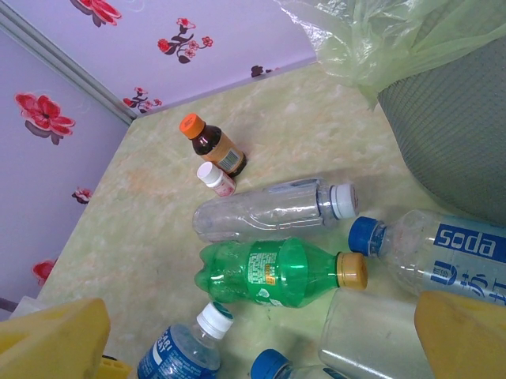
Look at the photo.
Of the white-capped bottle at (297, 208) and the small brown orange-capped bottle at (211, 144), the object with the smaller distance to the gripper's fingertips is the white-capped bottle.
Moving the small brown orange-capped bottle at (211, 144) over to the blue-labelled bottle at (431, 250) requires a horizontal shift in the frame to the right.
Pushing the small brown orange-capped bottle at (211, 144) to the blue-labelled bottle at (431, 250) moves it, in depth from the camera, closer
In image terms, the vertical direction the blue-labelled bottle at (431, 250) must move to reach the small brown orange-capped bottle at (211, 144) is up.
